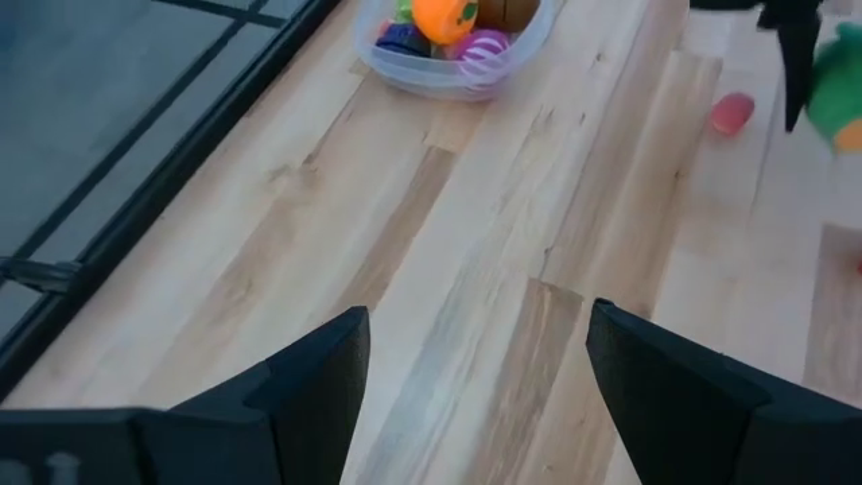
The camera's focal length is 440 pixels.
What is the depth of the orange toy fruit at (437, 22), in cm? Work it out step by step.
True size: about 5.0 cm
Opposite edges: (415, 22), (474, 22)
Size in pixels = 474 - 415 = 59 px
Distance from the camera = focal length * true size / size in pixels = 440 * 5.0 / 59 = 37.3 cm
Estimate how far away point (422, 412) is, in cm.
27.9
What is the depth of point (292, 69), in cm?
45.7
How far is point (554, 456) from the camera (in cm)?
25.7
